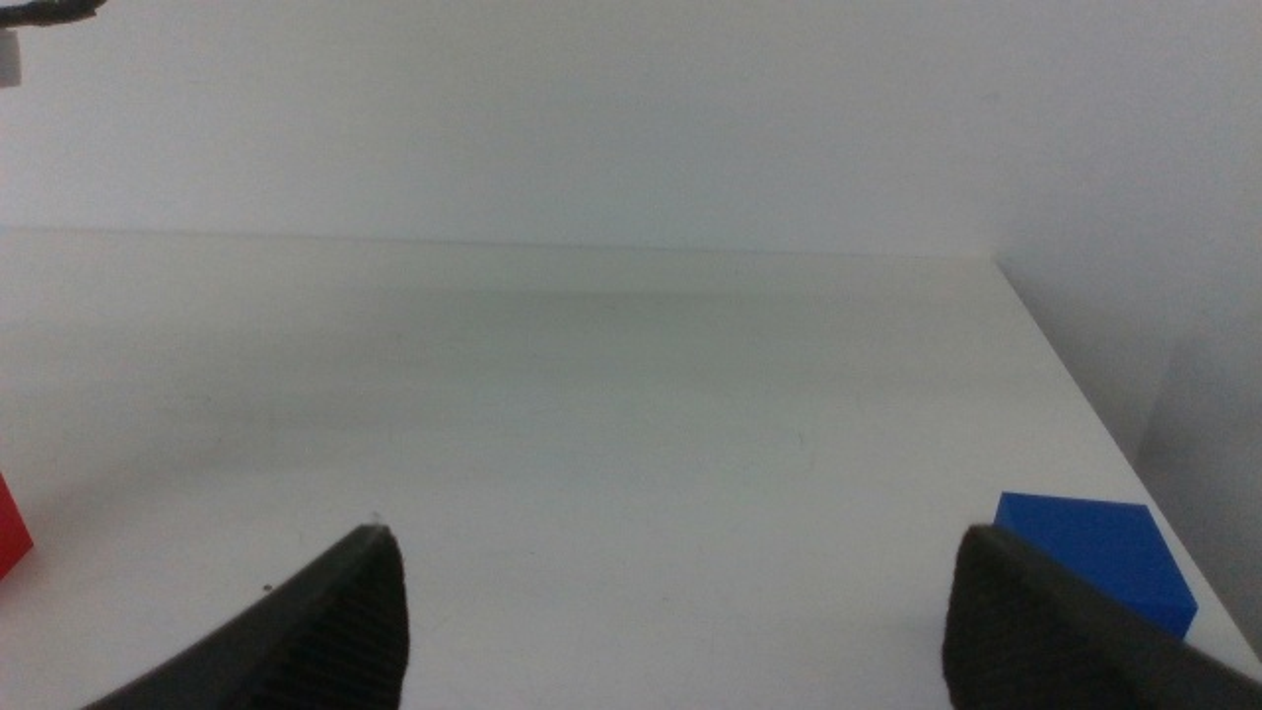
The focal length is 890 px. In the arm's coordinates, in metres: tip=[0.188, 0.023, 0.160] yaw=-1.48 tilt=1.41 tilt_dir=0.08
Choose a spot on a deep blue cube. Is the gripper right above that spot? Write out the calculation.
Deep blue cube: pixel (1099, 557)
Where the gripper would land: below the image
Error right in the image ≈ 0.144 m
Error up in the image ≈ 0.127 m
Image right, in the arm's axes = (cos(yaw), sin(yaw)) = (cos(-1.48), sin(-1.48)) = (0.091, -0.996)
Image up, in the arm's axes = (-sin(yaw), cos(yaw)) = (0.996, 0.091)
Move = error right · image right + error up · image up = 0.144 · (0.091, -0.996) + 0.127 · (0.996, 0.091) = (0.140, -0.132) m
New position = tip + move = (0.188, 0.023) + (0.140, -0.132) = (0.328, -0.109) m
Length of the move = √(0.140² + (-0.132)²) = 0.192 m
Lined up (within 0.02 m)? 0.192 ≥ 0.02, so no
